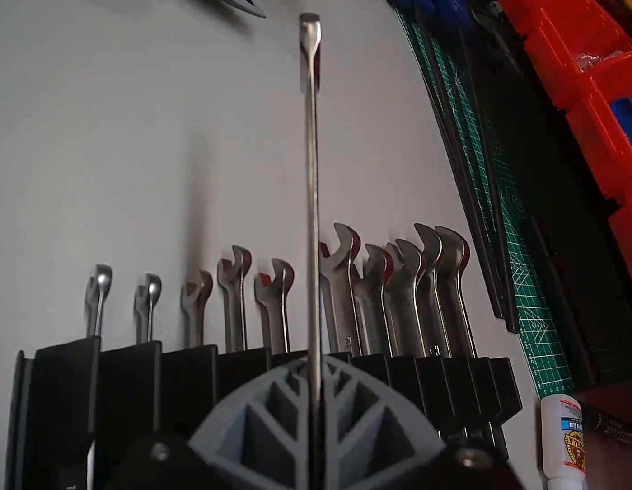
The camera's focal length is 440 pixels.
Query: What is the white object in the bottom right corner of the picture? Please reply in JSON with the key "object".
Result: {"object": "small white bottle with a colorful label"}
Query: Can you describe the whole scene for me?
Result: This looks like a workbench with a row of metal wrenches standing in a black holder, seen from just behind a gray gripper holding a slim metal tool. To the right there is a green cutting mat with grid lines, along with some long black rods. Bright red bins sit in the upper right corner.
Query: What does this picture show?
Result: A gripper holds a metal tool upright in front of a black rack filled with wrenches on a pale work surface.
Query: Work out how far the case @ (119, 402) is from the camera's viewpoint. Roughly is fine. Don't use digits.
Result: Five inches.
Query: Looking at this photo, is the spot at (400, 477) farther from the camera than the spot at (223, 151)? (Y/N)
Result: N.
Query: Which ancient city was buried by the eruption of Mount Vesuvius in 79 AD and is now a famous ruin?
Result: Pompeii
